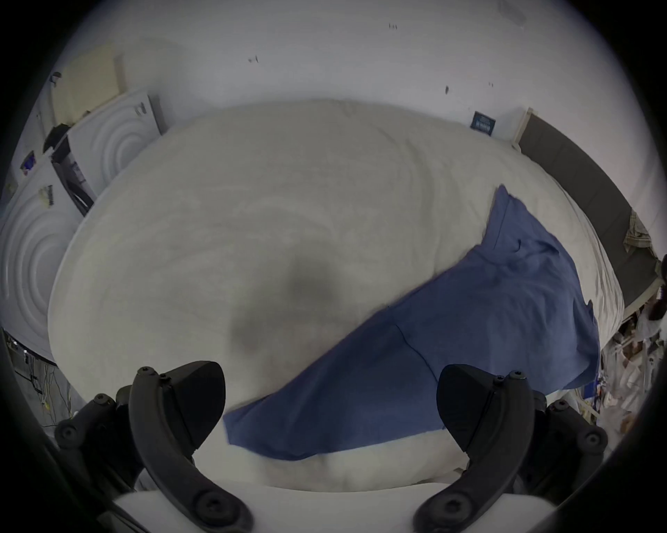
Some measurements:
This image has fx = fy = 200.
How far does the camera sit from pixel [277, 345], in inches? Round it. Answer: 7 inches
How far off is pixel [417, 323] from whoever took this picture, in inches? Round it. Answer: 7 inches
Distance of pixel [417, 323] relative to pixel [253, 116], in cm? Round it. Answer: 77 centimeters
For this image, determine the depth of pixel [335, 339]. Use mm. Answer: 172 millimeters
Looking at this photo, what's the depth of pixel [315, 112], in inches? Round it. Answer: 21 inches
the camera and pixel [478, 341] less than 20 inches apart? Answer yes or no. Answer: yes
